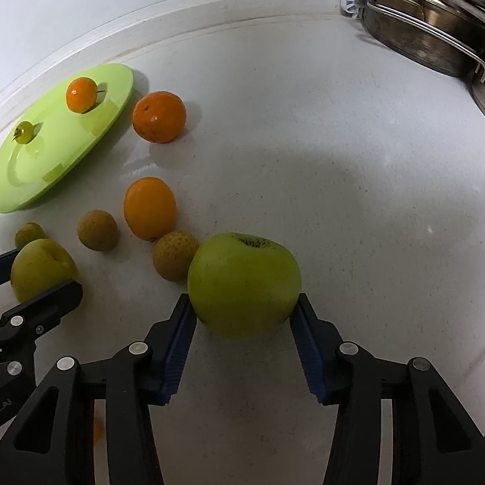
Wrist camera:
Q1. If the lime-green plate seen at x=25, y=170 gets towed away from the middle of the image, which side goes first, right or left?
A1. left

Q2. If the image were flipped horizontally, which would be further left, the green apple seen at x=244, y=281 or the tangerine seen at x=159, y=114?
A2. the green apple

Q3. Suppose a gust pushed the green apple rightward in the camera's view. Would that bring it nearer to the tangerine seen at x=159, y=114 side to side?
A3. no

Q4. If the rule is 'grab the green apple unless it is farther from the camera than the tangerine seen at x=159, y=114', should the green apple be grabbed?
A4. yes

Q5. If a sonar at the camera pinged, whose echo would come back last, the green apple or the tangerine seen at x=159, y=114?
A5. the tangerine

